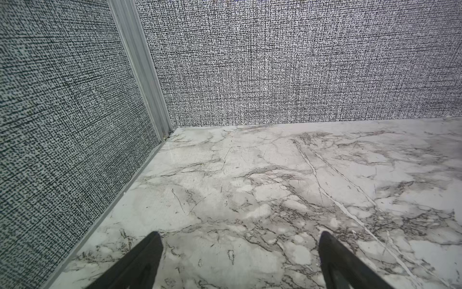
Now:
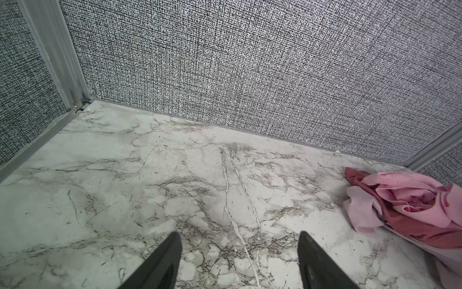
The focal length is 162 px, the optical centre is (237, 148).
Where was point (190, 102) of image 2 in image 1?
[250, 109]
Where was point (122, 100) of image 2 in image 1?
[195, 124]
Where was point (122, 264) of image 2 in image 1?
[229, 246]
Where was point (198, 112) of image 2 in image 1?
[259, 117]
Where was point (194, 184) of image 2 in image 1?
[277, 171]
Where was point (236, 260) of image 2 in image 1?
[360, 243]
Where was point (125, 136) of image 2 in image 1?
[204, 145]
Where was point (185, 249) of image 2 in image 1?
[290, 232]
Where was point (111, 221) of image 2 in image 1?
[209, 209]
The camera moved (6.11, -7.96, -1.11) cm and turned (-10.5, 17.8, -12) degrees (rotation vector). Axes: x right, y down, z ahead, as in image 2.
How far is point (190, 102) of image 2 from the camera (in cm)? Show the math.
In image 1: (250, 109)
Lens distortion: small
Without the rotation = (250, 109) rotated by (10.5, -17.8, 12) degrees = (210, 73)
Disparity in y = 73 - 102 = -29 px
Pixels from centre = 73 - 148 = -75 px
Depth = (focal length * move down - pixels from centre * move ahead) / disparity = (162 * (-7.96) - (-75) * (-1.11)) / (-29) = (-1289.52 - 83.25) / (-29) = -1372.77 / (-29) = 47.3 cm
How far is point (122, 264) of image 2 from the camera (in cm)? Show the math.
In image 1: (229, 246)
Lens distortion: small, but non-square pixels can throw off triangulation
Depth: about 21.8 cm
